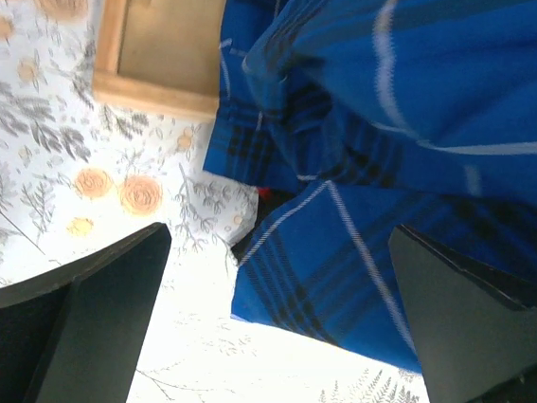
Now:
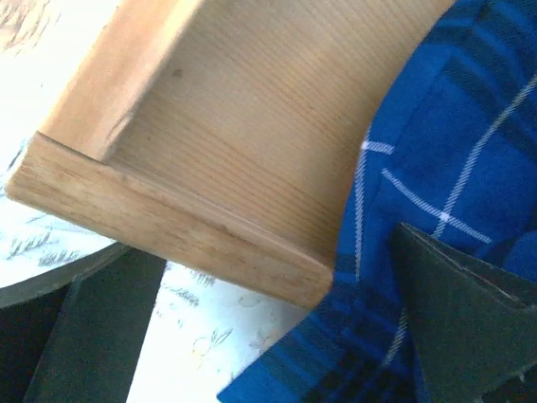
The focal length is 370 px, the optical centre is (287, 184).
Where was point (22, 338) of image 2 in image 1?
on the gripper
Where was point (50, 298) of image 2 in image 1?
on the gripper
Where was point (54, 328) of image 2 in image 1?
on the gripper
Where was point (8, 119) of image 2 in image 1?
[78, 41]
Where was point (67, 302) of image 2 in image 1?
on the gripper
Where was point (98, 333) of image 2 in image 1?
on the gripper
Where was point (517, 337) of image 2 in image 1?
on the gripper
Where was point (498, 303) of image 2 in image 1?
on the gripper
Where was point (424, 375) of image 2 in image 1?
on the gripper
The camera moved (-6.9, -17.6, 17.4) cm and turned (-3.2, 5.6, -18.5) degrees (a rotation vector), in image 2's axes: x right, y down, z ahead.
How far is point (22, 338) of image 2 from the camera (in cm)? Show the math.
Match in image 1: it moves with the camera, so can't triangulate
Depth by eye ≈ 6.7 cm
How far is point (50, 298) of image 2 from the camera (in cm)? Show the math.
Match in image 1: it moves with the camera, so can't triangulate
Depth by eye ≈ 7.6 cm
